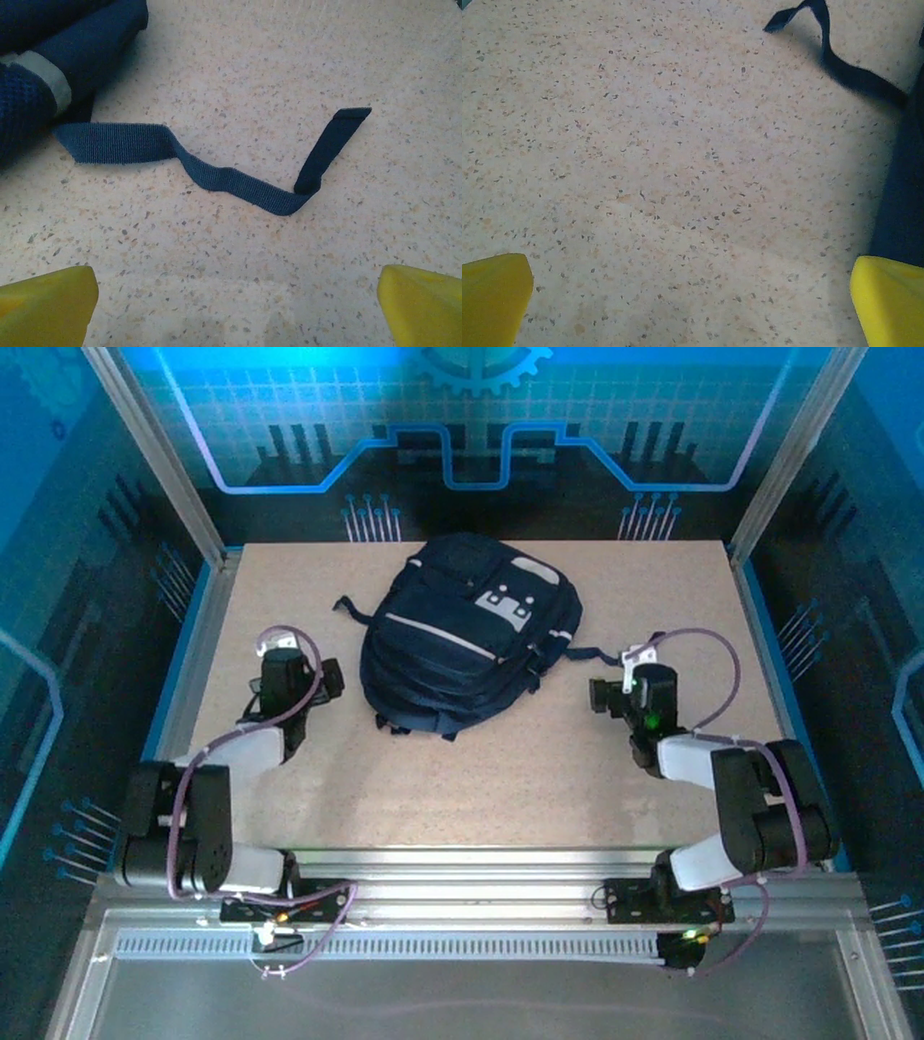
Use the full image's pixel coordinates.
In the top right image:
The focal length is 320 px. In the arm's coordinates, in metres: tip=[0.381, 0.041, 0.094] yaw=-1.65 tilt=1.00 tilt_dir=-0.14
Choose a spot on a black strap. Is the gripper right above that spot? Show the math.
Black strap: pixel (835, 64)
Going straight down, the gripper lands at: (673, 300)
Error right in the picture ≈ 0.118 m
Error up in the picture ≈ 0.167 m
Picture right, in the arm's axes = (cos(yaw), sin(yaw)) = (cos(-1.65), sin(-1.65)) = (-0.079, -0.997)
Picture up, in the arm's axes = (-sin(yaw), cos(yaw)) = (0.997, -0.079)
Move = error right * picture right + error up * picture up = 0.118 * (-0.079, -0.997) + 0.167 * (0.997, -0.079) = (0.157, -0.131) m
Target = tip + move = (0.381, 0.041) + (0.157, -0.131) = (0.538, -0.090) m
Distance to move = sqrt(0.157^2 + (-0.131)^2) = 0.204 m
Lined up (within 0.02 m)? 0.204 >= 0.02, so no
